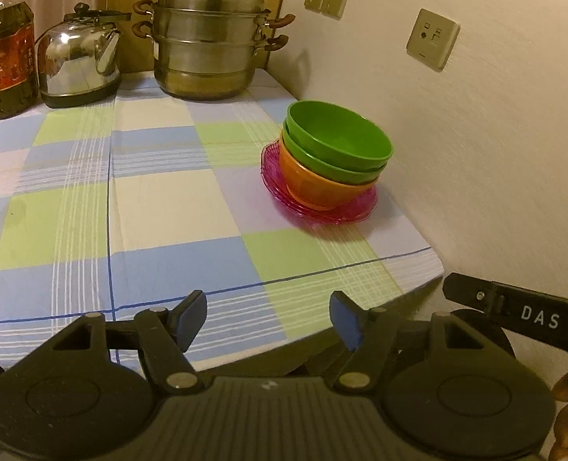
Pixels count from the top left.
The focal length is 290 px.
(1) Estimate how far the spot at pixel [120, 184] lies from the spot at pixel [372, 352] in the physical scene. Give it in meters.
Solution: Close to 0.439 m.
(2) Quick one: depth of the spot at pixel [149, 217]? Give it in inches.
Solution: 14.7 in or so.
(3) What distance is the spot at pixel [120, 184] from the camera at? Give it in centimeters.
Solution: It's 40.1 cm away.
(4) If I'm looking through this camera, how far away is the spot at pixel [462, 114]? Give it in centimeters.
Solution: Somewhere near 36.3 cm.
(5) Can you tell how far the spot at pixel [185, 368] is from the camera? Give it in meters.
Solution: About 0.065 m from the camera.
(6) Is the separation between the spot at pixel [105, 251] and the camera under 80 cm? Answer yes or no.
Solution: yes
